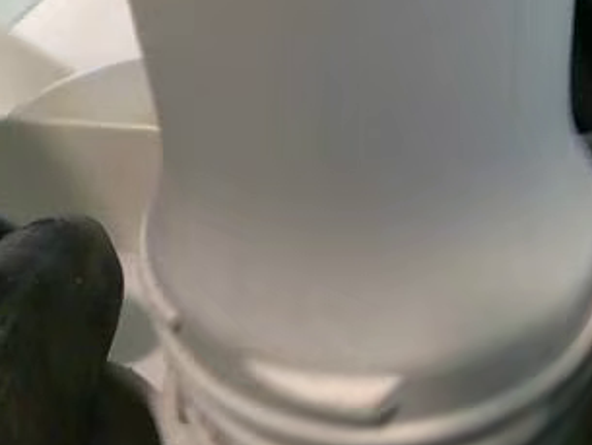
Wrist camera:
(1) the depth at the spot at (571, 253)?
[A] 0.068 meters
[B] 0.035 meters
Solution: A
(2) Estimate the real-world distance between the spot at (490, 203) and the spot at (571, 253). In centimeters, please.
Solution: 1.1 centimeters.
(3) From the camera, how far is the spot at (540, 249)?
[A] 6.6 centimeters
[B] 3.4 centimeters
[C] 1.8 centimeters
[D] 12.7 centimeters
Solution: A
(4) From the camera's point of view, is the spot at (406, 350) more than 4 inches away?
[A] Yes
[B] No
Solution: B
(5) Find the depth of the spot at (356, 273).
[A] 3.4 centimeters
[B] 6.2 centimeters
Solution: B
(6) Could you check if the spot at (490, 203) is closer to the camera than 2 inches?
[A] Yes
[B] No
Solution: B
